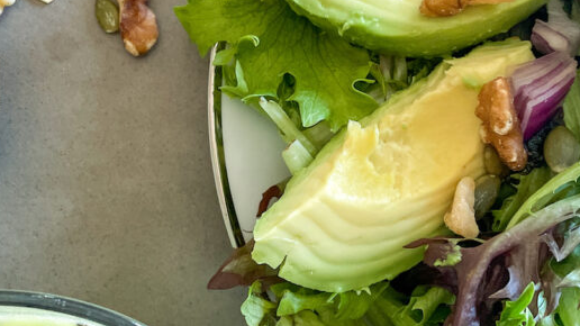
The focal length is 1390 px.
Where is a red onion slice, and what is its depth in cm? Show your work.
Location: (541, 89)
Edges: (523, 137), (562, 51)
Size in pixels = √((562 − 523)² + (137 − 51)²) = 94 px
Actual size ≈ 2.2 cm
Distance from the camera = focal length × actual size / size in pixels = 1390 × 2.2 / 94 = 32.5 cm
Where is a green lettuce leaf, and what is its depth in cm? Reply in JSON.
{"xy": [281, 54], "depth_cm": 34.9}
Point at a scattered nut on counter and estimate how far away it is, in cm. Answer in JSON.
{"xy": [134, 8], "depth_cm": 37.0}
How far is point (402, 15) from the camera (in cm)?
33.4
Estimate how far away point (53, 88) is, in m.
0.373
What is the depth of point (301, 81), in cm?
34.5
